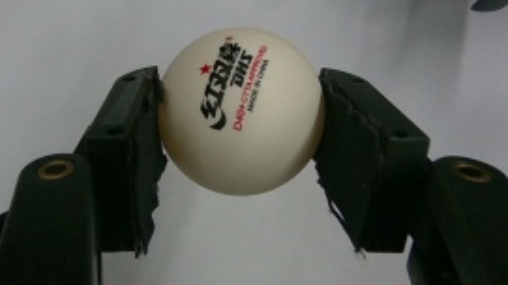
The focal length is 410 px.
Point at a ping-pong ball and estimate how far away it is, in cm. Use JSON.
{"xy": [242, 104], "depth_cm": 7.8}
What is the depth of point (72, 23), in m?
0.251
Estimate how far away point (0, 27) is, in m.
0.247
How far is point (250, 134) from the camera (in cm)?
7.8
